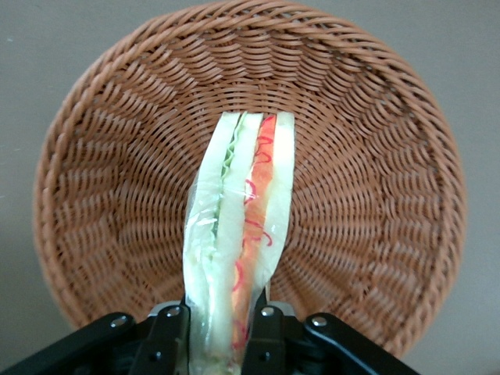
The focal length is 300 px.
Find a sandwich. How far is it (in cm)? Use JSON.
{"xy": [238, 250], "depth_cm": 14.2}
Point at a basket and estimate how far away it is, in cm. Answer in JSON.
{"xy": [375, 156], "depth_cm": 23.6}
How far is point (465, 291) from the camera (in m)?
0.27
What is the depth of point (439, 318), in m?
0.28
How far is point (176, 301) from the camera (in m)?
0.14
